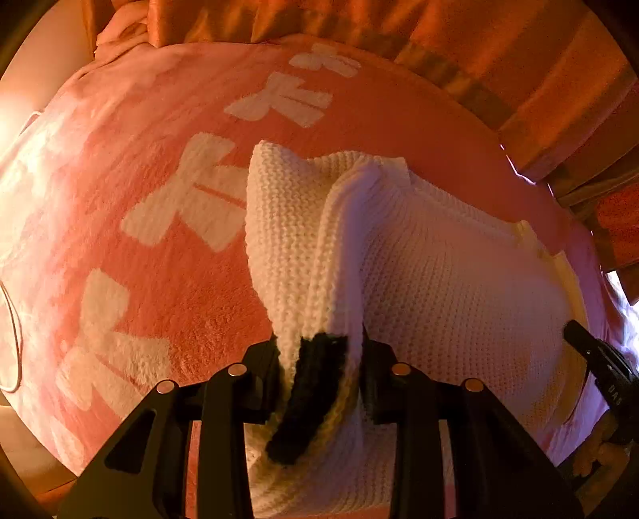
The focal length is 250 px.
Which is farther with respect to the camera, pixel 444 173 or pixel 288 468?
pixel 444 173

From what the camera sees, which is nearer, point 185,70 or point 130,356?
point 130,356

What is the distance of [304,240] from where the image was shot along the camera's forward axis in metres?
0.113

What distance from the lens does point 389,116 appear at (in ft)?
0.844

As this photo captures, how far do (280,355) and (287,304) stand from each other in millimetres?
21

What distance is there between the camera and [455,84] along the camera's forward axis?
29.3 cm

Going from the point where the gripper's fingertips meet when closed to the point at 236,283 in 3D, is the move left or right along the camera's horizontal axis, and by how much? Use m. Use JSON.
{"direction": "left", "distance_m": 0.053}

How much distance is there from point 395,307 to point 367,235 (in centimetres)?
5.3

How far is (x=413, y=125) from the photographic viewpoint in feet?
0.866

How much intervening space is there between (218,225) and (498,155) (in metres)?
0.439

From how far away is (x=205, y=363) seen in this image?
0.131 m

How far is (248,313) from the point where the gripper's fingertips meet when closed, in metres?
0.048

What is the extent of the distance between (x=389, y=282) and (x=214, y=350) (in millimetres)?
121

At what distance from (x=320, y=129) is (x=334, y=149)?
0.105 ft

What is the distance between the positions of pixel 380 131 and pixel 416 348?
223 millimetres

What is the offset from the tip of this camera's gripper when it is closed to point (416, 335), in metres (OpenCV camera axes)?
(0.064, 0.013, 0.019)

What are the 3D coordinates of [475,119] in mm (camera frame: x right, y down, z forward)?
(285, -262, 329)

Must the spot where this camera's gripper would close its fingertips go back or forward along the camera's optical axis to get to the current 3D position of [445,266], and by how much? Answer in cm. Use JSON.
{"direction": "forward", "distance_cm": 5.1}

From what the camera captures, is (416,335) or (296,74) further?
(296,74)

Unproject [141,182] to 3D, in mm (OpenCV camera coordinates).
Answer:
(-147, -67, 157)

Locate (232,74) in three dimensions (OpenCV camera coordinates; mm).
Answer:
(-108, -234, 225)

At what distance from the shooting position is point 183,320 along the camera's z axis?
136 mm

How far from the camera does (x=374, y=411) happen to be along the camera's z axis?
6.6cm

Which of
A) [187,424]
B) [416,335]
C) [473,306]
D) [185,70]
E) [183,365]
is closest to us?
[187,424]

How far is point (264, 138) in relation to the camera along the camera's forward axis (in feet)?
0.653

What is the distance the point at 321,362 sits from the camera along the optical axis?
0.276 ft

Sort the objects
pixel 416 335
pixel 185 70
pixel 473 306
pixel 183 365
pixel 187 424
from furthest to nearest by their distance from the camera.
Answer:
pixel 185 70 > pixel 473 306 > pixel 416 335 > pixel 183 365 > pixel 187 424
